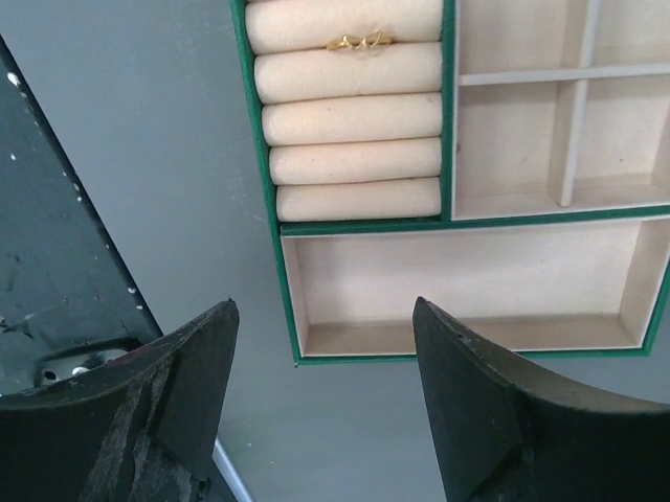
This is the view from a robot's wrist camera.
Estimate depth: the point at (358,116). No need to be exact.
14 centimeters
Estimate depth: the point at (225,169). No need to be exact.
17 centimeters
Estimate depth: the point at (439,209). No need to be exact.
15 centimeters
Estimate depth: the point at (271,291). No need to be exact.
20 centimeters
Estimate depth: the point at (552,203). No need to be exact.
16 centimeters
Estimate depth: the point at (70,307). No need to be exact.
21 centimeters
